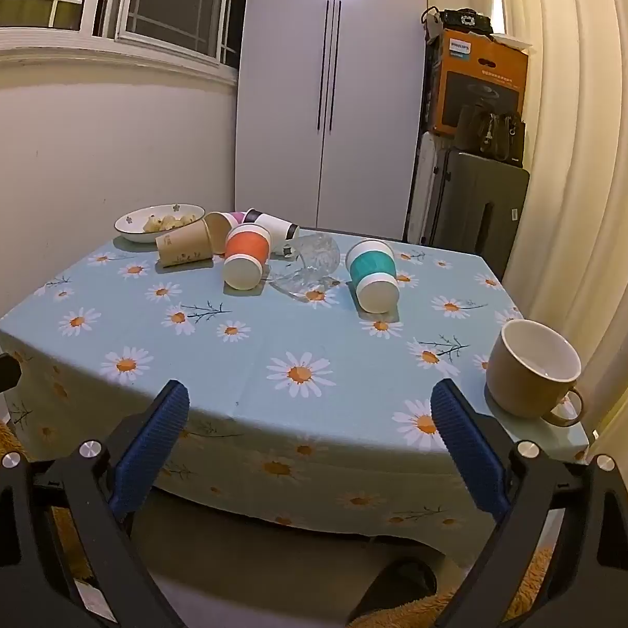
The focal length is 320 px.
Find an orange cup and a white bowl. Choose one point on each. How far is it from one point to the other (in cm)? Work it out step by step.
Orange cup: at (246, 245), depth ≈ 44.3 cm
White bowl: at (137, 219), depth ≈ 65.2 cm
Offset in the image plane ≈ 33.0 cm
Depth offset = 65.2 - 44.3 = 20.9 cm
Straight-line distance = √(offset in the image plane² + depth offset²) = √(33.0² + 20.9²) = 39.1 cm
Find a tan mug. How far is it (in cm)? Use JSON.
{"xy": [528, 371], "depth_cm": 22.5}
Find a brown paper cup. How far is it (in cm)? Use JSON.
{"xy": [188, 243], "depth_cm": 48.0}
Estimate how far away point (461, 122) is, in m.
1.071
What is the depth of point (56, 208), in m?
0.633
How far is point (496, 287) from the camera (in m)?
0.510
